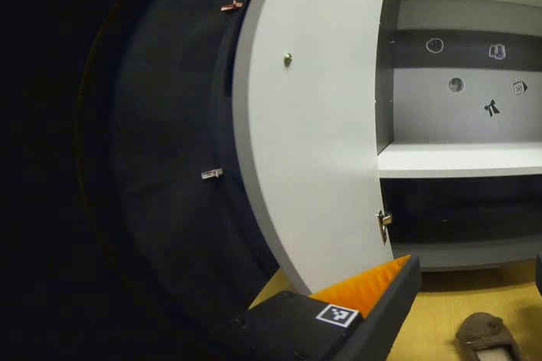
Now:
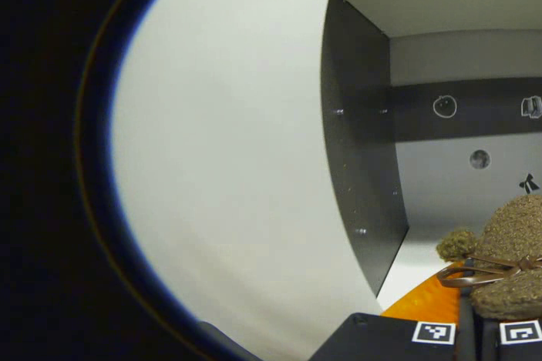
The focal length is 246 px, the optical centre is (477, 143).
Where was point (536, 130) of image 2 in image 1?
[500, 68]
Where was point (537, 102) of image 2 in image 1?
[501, 49]
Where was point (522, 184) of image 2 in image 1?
[486, 107]
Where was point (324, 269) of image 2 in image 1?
[361, 84]
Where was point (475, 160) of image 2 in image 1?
[452, 85]
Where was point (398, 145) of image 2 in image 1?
[396, 70]
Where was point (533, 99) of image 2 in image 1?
[498, 46]
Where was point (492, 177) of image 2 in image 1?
[464, 99]
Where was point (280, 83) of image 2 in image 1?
out of view
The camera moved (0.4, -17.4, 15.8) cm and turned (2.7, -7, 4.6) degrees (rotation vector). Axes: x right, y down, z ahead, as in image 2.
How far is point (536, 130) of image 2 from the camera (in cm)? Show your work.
Match in image 1: (500, 68)
Lens distortion: too large to triangulate
Depth by eye ≈ 46.5 cm
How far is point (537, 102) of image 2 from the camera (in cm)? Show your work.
Match in image 1: (501, 49)
Lens distortion: too large to triangulate
Depth by eye ≈ 45.7 cm
